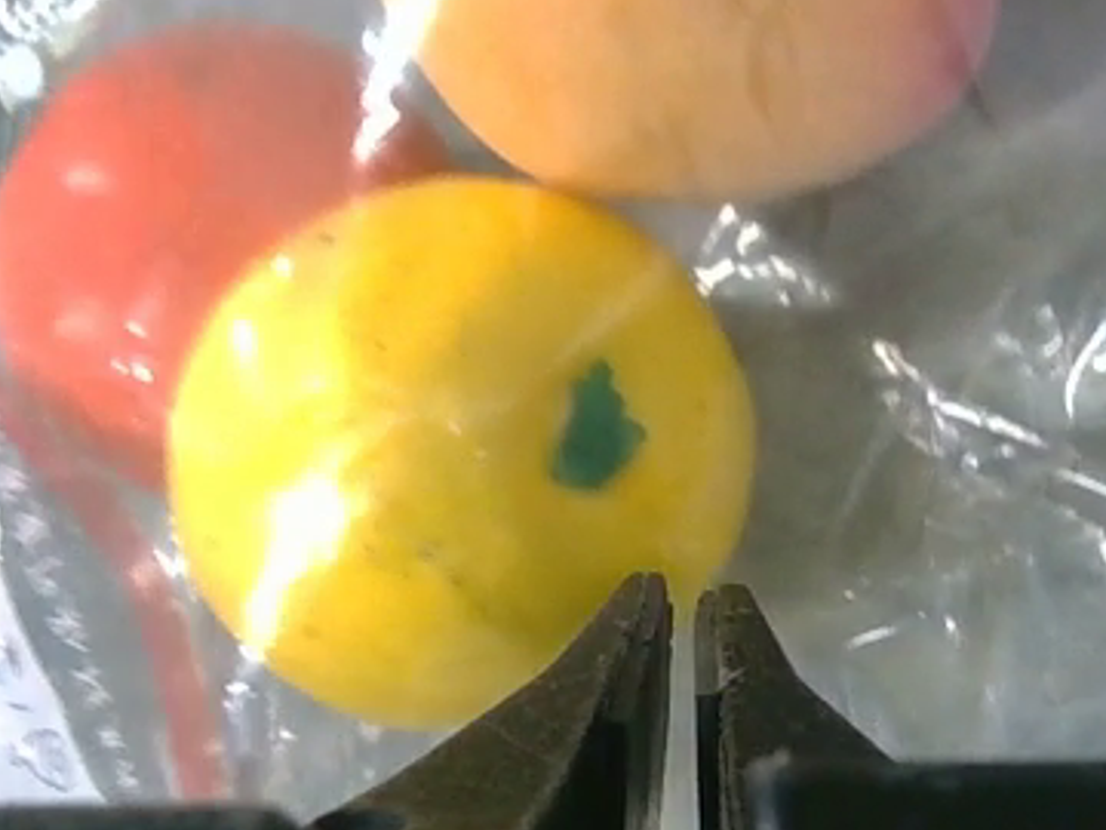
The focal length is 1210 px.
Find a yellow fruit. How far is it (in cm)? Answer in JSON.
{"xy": [465, 407], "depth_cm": 14.8}
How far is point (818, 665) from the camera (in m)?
0.186
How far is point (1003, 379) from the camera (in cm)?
16.9
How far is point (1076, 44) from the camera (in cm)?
16.5
